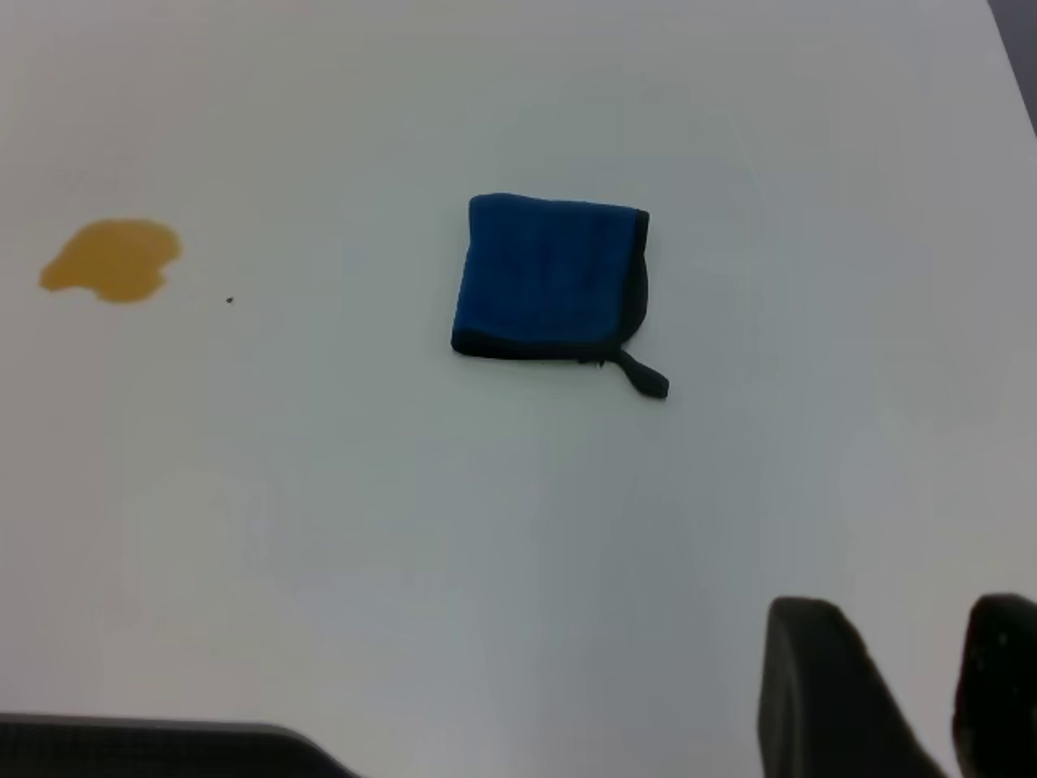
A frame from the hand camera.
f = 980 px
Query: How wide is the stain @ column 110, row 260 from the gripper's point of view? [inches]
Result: 2.9 inches
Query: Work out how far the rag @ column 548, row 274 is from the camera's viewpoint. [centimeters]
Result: 57.4 centimeters
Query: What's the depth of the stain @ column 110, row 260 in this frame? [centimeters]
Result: 59.9 centimeters
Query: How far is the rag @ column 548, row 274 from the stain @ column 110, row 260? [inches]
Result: 10.4 inches
